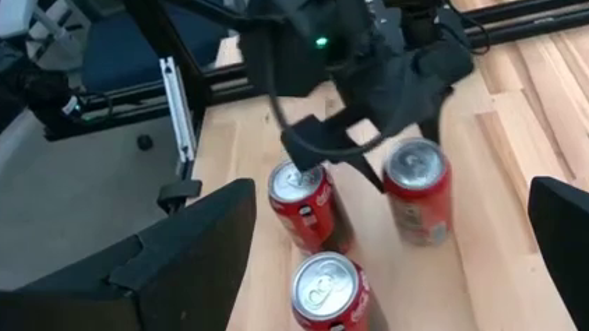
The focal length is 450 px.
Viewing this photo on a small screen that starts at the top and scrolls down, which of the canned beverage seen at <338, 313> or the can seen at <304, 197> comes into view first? the can
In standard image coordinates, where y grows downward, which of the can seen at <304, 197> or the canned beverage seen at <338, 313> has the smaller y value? the can
